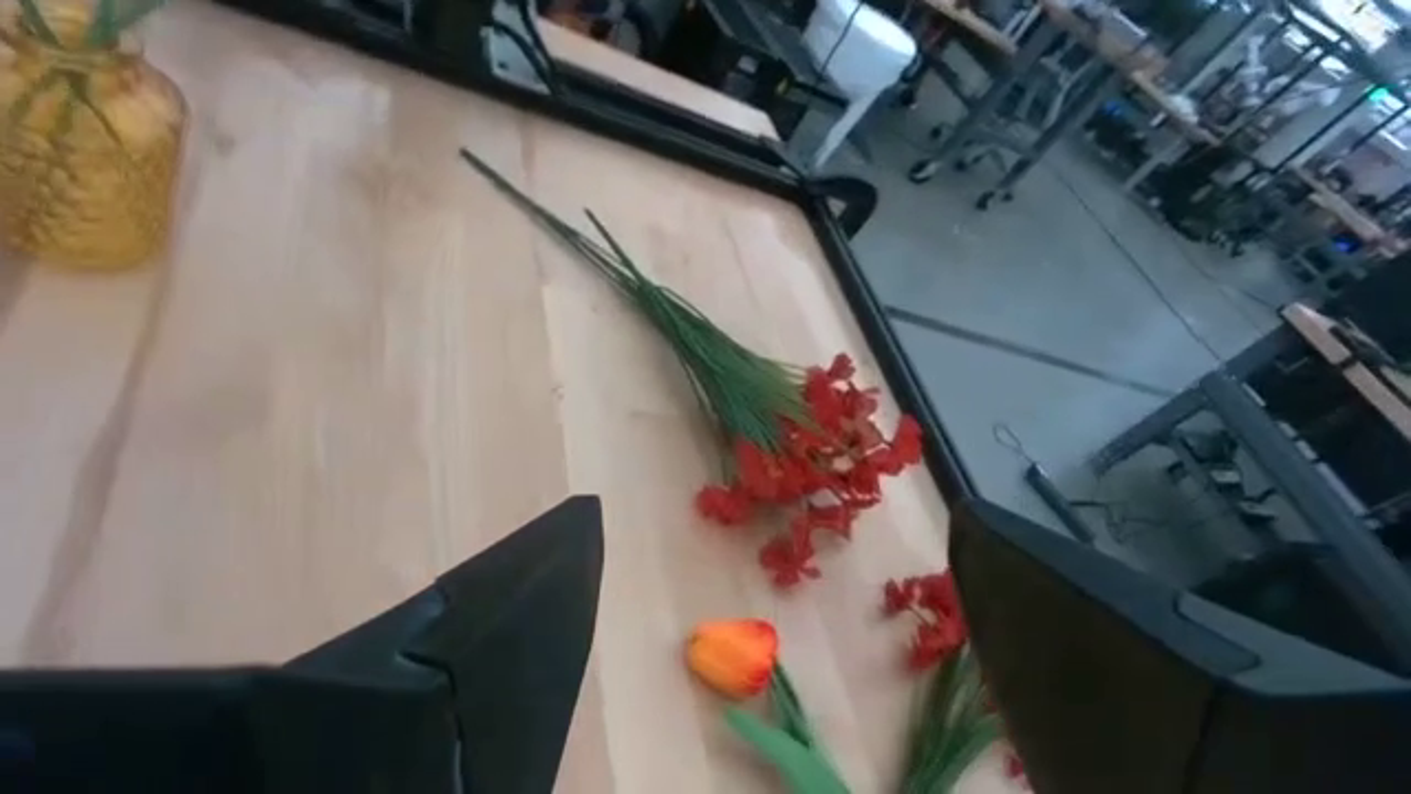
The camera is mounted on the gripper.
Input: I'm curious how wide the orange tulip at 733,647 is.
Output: 0.042 m
